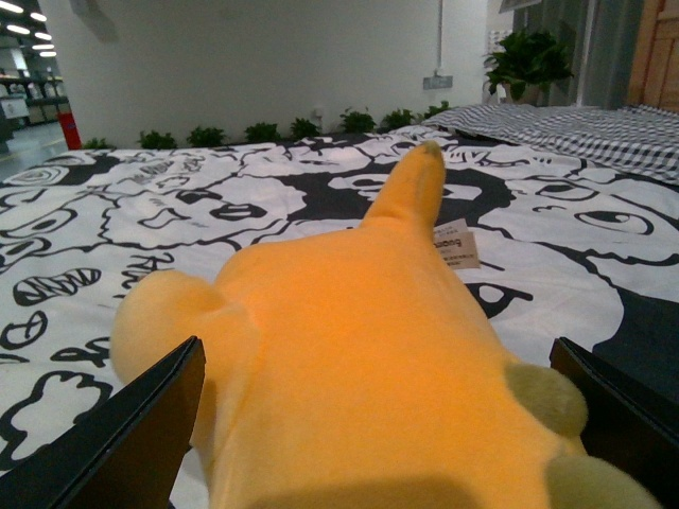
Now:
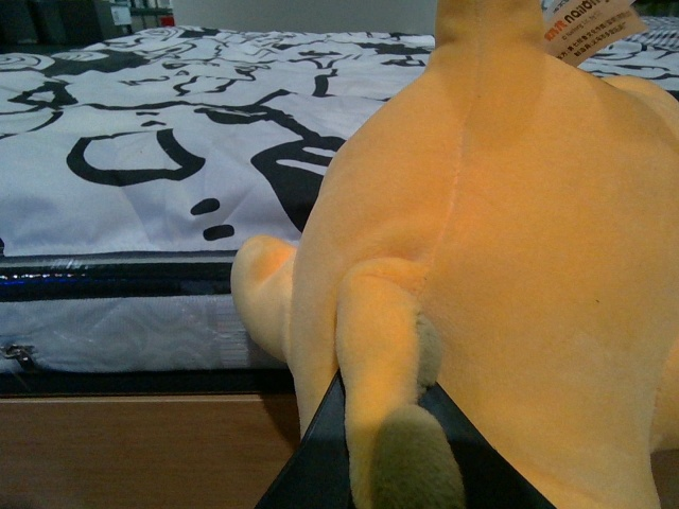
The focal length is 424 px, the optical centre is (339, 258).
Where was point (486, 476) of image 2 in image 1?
on the gripper
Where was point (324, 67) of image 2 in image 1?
hidden
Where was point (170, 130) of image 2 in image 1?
out of view
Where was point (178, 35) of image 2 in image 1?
[61, 182]
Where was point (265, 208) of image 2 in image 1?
out of view
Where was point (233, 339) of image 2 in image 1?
out of view
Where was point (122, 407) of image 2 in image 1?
out of view
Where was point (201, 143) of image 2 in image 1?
out of view
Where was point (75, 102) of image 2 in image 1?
out of view
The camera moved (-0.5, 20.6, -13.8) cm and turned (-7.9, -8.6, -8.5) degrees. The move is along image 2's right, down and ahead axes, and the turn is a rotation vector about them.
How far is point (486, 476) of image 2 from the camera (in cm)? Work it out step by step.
Match in image 1: it moves with the camera, so can't triangulate
Depth by eye ≈ 6.0 cm
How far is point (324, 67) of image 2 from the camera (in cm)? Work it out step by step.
Match in image 1: hidden, so can't triangulate
Depth by eye ≈ 60.5 cm
